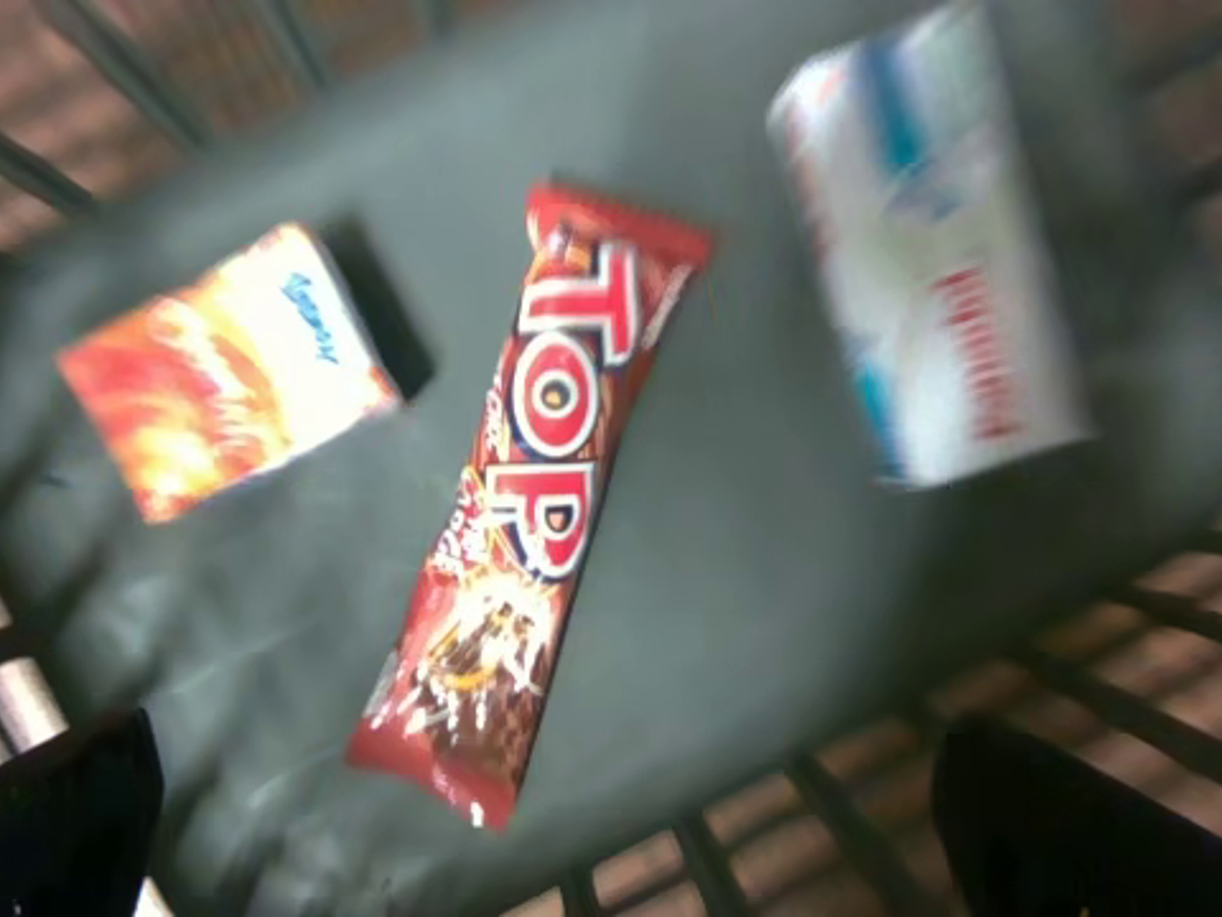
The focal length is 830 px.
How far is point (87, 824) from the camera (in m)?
0.081
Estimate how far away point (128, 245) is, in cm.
24.1
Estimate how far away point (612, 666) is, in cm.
25.4
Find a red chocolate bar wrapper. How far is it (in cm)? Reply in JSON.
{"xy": [456, 701], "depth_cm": 24.0}
